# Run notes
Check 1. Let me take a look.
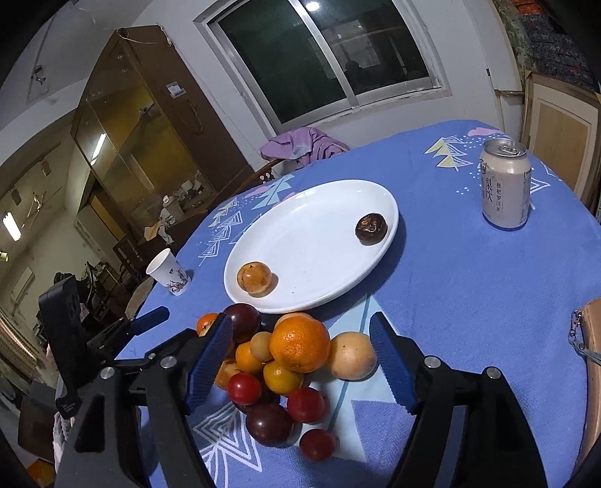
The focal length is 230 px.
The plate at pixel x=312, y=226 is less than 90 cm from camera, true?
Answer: yes
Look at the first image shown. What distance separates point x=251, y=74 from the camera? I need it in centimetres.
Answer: 115.6 cm
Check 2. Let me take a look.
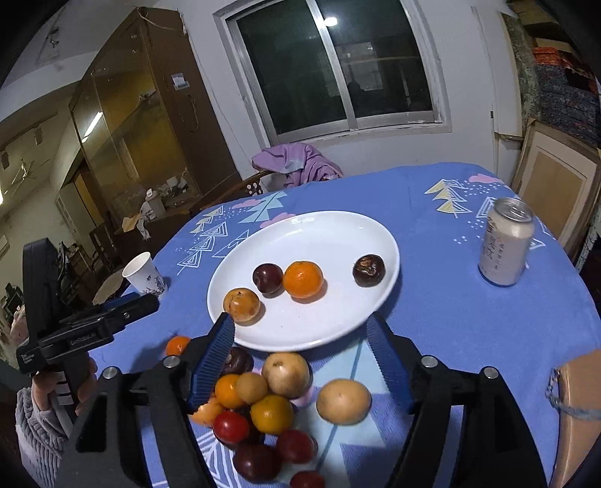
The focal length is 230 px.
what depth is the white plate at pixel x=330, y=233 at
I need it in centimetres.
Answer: 36.6 cm
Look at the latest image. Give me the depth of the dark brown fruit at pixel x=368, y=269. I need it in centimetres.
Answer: 25.7 cm
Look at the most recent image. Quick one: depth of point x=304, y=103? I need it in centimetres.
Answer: 124.6 cm
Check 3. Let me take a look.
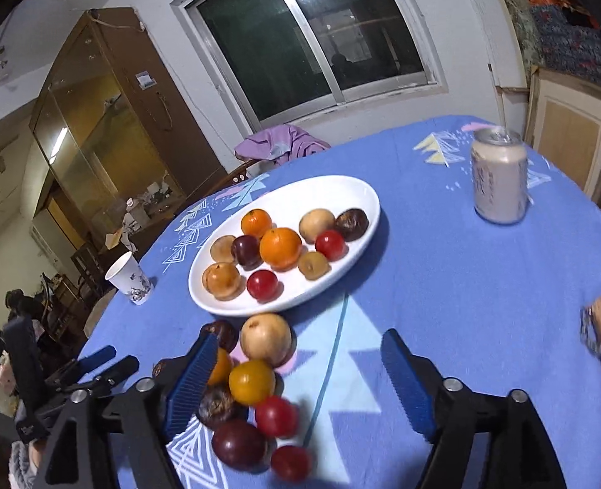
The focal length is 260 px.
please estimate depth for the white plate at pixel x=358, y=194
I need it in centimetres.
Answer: 32.2 cm
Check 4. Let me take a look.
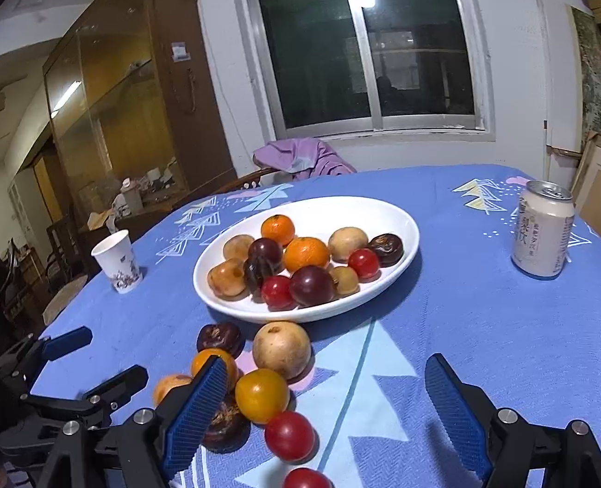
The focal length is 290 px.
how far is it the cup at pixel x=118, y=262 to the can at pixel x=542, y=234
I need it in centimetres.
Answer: 54.5 cm
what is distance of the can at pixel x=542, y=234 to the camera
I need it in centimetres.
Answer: 20.0 cm
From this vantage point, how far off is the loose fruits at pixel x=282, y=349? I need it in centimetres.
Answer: 19.0 cm
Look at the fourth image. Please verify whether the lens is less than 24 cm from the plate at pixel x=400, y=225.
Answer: no
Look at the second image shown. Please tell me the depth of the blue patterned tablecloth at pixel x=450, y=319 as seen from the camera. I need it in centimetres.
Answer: 20.3 cm
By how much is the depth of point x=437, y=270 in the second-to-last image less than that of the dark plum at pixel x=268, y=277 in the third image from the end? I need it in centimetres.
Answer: 7.7 cm
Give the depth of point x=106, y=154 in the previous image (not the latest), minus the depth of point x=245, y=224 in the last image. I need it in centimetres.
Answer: 77.4 cm
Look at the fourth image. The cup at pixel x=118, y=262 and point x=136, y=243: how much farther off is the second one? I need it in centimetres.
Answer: 21.5 cm
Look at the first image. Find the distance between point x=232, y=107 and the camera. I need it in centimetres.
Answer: 122.9 cm
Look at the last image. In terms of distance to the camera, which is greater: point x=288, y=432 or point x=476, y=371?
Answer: point x=476, y=371
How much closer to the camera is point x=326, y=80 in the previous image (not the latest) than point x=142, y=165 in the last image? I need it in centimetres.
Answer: 21.1 cm
